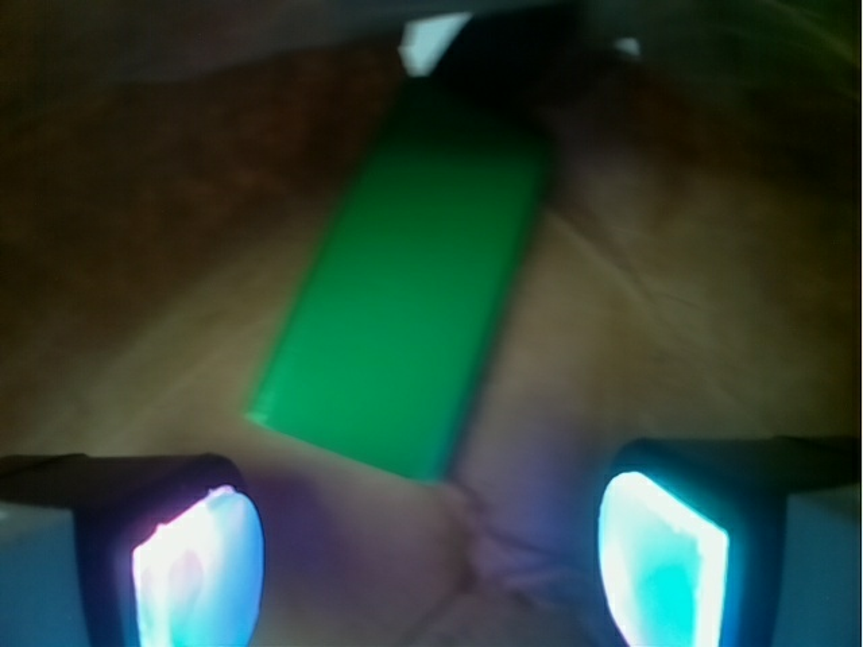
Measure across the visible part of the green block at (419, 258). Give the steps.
Actual span ~ 6.2 cm
Edge pixels: (342, 454), (479, 111)
Apparent span = sqrt((479 - 342)**2 + (454 - 111)**2) = 369 px
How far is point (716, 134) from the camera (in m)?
0.07
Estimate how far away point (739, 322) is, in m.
0.08
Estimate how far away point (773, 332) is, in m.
0.08
